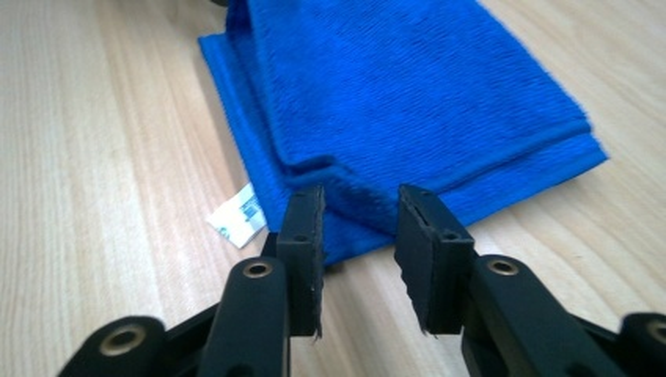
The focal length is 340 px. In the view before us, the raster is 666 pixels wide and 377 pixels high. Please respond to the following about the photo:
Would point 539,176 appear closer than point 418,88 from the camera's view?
Yes

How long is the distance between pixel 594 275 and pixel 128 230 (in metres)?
0.19

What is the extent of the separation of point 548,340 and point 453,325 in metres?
0.03

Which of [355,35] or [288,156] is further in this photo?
[355,35]

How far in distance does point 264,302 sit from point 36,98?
0.20 metres

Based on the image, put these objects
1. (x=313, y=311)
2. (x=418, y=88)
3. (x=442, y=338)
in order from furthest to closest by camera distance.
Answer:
(x=418, y=88), (x=442, y=338), (x=313, y=311)

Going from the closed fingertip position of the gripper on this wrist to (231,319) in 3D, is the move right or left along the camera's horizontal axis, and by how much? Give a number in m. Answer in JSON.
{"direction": "left", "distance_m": 0.025}

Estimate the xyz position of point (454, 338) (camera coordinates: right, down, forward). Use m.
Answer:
(0.045, 0.055, 0.124)

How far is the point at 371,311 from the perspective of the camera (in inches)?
5.04

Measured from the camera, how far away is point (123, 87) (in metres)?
0.18

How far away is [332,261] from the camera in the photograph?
0.438 feet

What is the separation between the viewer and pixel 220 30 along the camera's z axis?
209 mm

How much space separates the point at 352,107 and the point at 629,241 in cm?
13.3

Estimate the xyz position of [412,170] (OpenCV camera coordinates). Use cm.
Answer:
(3.4, -0.8, 14.7)

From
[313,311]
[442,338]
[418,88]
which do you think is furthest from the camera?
[418,88]

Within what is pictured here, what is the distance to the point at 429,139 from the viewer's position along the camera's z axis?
15.4 centimetres

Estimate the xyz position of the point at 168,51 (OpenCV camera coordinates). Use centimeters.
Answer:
(-9.6, -8.0, 19.9)

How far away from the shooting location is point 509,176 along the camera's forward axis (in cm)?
14.1

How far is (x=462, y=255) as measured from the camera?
0.07 meters

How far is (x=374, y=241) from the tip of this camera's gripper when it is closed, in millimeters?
29

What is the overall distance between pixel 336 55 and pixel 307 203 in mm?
114

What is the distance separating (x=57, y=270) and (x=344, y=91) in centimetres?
14.4

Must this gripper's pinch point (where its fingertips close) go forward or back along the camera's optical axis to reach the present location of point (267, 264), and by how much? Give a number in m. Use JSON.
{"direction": "back", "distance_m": 0.044}

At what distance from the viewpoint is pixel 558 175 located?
137 mm

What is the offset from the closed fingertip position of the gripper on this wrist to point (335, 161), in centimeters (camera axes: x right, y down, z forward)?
(-0.8, -1.7, 1.5)

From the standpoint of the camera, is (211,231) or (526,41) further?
(526,41)

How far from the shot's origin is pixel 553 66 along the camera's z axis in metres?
0.20
